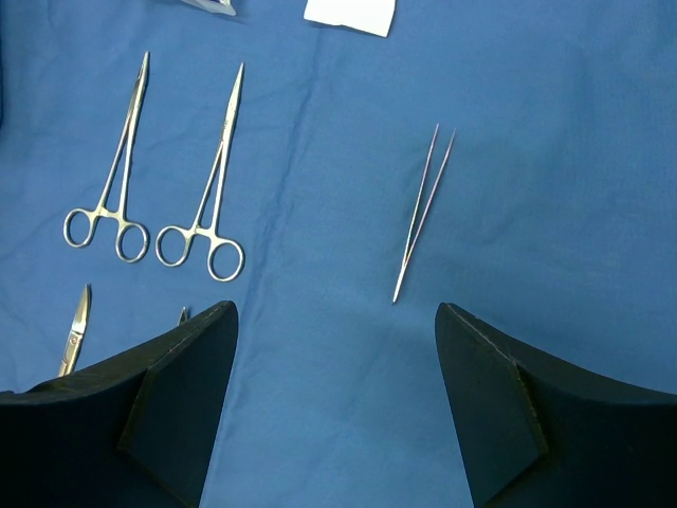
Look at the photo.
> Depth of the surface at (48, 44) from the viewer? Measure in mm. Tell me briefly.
In this image, the depth of the surface at (48, 44) is roughly 336 mm.
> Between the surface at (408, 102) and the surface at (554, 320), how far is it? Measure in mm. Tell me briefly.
The surface at (554, 320) and the surface at (408, 102) sit about 170 mm from each other.
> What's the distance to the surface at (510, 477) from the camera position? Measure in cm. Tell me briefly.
Looking through the camera, the surface at (510, 477) is about 8.2 cm away.
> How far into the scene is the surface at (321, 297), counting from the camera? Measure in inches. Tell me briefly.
From where the picture was taken, the surface at (321, 297) is about 11.4 in away.
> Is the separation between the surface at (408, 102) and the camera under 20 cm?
Nope
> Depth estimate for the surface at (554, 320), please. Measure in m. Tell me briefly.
The surface at (554, 320) lies at roughly 0.260 m from the camera.
